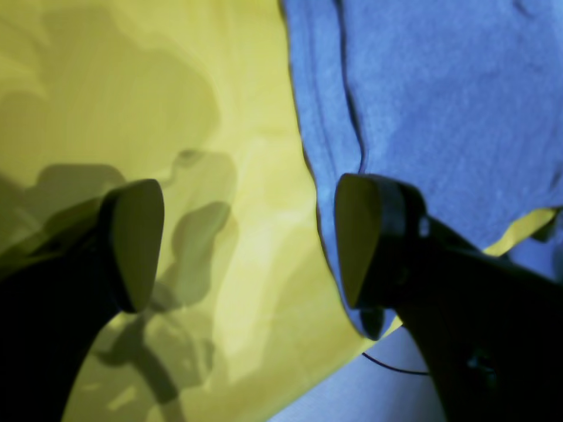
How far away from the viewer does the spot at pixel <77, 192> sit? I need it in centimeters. 13.5
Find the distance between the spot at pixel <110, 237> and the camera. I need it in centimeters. 7.2
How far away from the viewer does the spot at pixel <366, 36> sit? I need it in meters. 0.212
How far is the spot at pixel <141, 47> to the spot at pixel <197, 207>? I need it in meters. 0.080
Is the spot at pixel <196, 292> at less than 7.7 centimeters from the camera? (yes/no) no
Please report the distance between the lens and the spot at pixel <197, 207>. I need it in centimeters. 16.4
